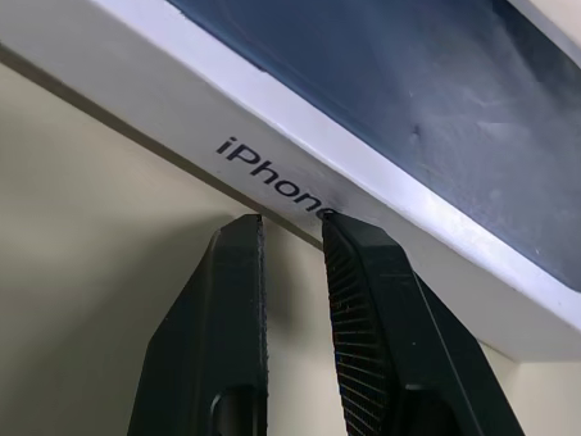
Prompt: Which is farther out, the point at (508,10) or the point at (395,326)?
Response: The point at (508,10).

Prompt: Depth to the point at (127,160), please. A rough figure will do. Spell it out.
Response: Ten centimetres.

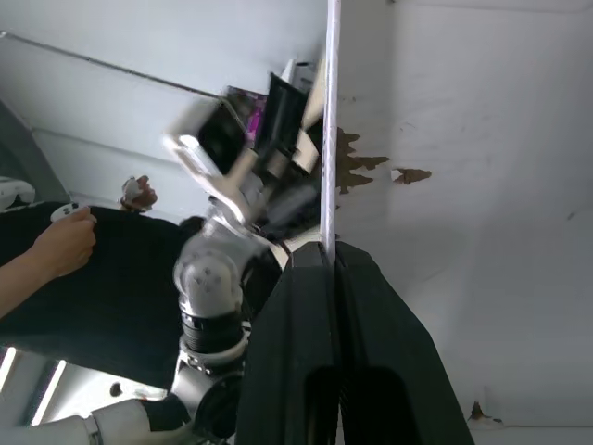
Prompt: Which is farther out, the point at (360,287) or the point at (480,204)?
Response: The point at (480,204).

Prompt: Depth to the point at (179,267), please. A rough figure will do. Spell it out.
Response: Thirty-one centimetres.

